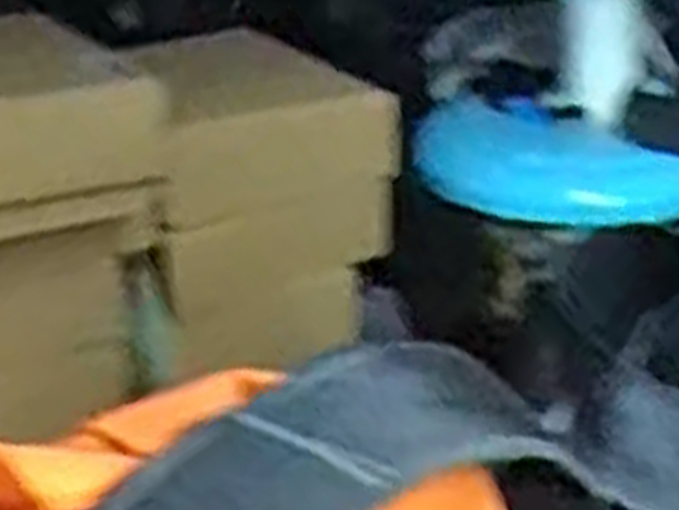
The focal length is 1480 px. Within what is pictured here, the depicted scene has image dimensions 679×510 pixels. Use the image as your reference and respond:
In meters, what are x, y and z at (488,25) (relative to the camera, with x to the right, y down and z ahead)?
(0.140, -0.215, 1.374)

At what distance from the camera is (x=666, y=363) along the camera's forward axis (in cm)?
59.3

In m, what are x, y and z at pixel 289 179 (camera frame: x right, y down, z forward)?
(-0.040, -0.060, 1.171)

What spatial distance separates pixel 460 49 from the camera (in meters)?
1.379

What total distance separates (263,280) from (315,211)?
0.237ft

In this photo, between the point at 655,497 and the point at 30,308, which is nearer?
the point at 655,497

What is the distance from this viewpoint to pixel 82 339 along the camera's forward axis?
1142mm

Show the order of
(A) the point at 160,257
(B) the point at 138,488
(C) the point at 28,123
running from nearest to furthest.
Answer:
(B) the point at 138,488 → (C) the point at 28,123 → (A) the point at 160,257

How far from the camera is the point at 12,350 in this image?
1.102 meters

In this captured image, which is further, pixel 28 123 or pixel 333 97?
pixel 333 97

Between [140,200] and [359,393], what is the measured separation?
652 millimetres

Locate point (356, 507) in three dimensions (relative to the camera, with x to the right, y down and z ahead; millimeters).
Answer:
(4, 65, 386)

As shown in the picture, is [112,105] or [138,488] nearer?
[138,488]

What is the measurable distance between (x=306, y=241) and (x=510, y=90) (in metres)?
0.301

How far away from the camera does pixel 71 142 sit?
41.06 inches

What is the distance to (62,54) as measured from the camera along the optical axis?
47.74 inches

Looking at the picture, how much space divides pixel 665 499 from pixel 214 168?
62.8cm

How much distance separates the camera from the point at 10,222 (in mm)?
1033

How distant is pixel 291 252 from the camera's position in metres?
1.212

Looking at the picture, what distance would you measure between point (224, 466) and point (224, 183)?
739mm

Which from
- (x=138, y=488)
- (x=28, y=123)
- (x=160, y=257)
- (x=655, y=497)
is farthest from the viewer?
(x=160, y=257)

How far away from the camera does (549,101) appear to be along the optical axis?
1.334m

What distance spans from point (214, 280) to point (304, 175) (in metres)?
0.110
